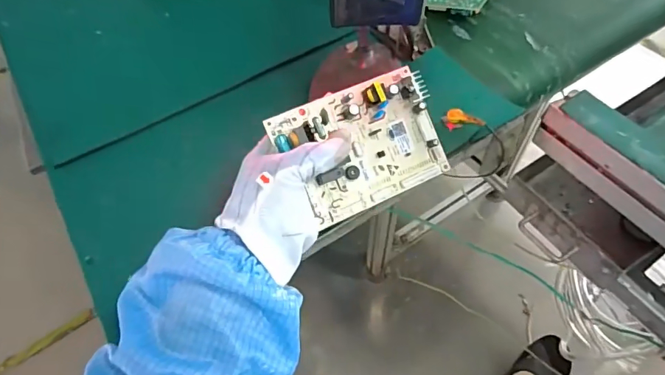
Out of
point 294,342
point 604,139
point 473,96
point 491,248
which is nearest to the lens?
point 294,342

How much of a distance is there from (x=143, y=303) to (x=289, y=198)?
0.420 feet

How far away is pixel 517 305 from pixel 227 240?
101.4cm

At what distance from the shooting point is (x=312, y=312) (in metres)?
1.537

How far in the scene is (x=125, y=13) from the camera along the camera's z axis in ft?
2.036

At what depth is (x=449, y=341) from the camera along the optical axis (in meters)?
1.088

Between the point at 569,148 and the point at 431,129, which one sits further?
the point at 569,148

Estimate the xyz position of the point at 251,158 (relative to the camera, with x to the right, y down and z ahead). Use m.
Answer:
(-0.063, -0.023, 0.350)

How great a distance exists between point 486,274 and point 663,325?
721 mm

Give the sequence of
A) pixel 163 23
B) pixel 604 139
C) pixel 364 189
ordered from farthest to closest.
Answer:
pixel 163 23 > pixel 604 139 > pixel 364 189

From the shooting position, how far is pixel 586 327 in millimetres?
759

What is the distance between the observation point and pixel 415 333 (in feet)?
3.741

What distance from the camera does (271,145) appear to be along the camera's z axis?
36.1 cm

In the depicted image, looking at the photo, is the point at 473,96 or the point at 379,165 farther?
the point at 473,96

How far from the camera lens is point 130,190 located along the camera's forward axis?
1.425 ft

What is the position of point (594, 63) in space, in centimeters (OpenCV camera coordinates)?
(33.9, -16.0, 57.7)

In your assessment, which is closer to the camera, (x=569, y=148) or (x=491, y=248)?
(x=569, y=148)

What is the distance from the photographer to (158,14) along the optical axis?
24.70 inches

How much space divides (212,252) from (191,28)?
440 mm

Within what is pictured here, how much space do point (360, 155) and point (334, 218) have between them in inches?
2.31

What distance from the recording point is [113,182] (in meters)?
0.433

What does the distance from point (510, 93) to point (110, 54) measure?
1.640 feet

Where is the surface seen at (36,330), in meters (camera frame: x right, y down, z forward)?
(-0.843, 0.406, 1.269)
